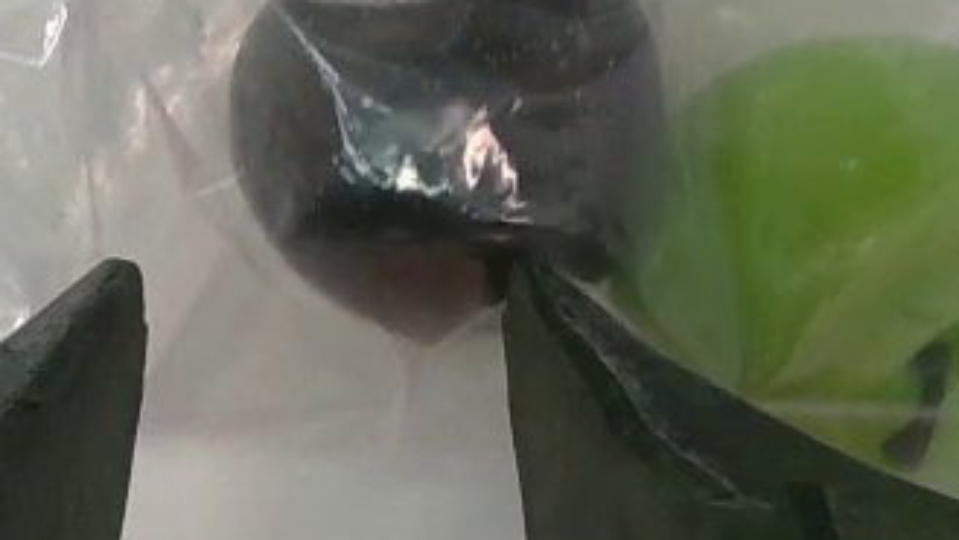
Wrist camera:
If the image is turned a quarter turn clockwise, does the blackish round fruit at 444,112 end up higher or lower than the light green round fruit at 910,243? higher
Using only one horizontal arrow key, which one, left or right, walks a crosshair from the blackish round fruit at 444,112 onto the light green round fruit at 910,243? right
